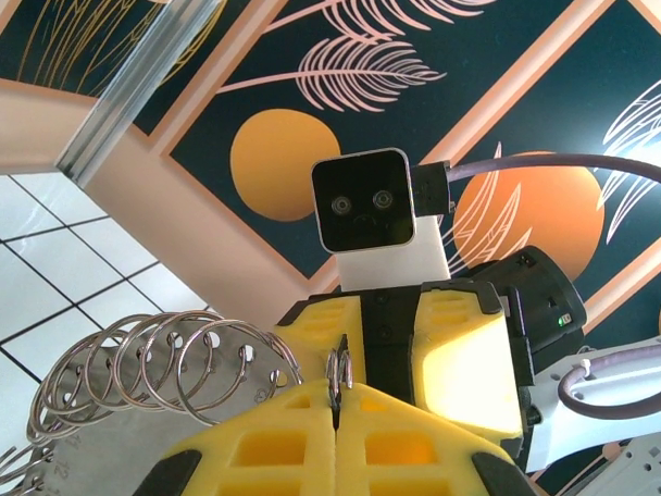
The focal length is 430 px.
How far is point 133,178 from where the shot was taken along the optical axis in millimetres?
708

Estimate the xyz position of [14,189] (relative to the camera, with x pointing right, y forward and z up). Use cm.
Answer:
(-39.2, 52.5, 7.2)

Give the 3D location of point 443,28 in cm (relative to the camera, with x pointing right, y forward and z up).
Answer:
(16.3, 62.2, 31.8)

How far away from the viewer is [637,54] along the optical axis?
1.992 ft

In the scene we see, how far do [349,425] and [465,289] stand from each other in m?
0.097

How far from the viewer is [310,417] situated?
7.4 cm

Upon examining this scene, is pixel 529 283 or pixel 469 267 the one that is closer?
pixel 529 283

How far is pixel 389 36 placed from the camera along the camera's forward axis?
63.1cm

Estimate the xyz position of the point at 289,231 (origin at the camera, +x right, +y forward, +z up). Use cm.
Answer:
(-6.7, 70.9, 2.8)

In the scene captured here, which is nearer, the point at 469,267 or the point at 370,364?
the point at 370,364

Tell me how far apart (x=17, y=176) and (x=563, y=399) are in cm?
64.9

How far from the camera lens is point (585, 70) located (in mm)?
617

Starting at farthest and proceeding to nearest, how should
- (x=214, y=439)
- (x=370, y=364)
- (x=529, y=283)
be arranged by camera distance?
(x=529, y=283) > (x=370, y=364) > (x=214, y=439)

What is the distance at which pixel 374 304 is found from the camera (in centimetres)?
18.7

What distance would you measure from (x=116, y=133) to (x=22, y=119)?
152 mm

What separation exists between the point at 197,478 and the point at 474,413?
0.249ft

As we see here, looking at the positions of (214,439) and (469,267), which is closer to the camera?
(214,439)

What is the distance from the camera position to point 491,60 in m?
0.625

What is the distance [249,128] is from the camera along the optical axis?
26.70 inches

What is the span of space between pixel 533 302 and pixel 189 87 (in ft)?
2.019

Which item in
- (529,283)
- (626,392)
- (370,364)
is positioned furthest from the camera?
(626,392)

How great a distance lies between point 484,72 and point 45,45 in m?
0.573

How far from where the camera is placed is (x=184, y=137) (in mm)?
689
